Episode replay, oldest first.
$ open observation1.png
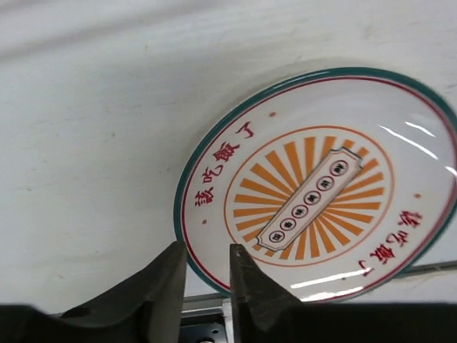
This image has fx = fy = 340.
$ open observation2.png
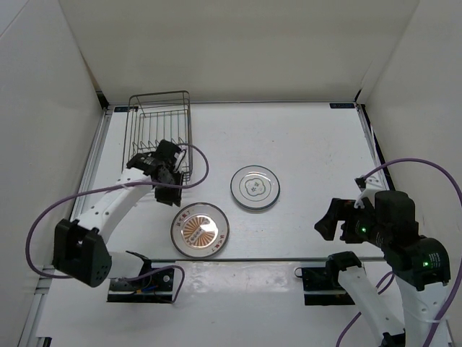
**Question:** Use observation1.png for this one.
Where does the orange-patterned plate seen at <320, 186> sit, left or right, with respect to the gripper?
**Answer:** To line up with the orange-patterned plate seen at <320, 186>, the gripper must shift right.

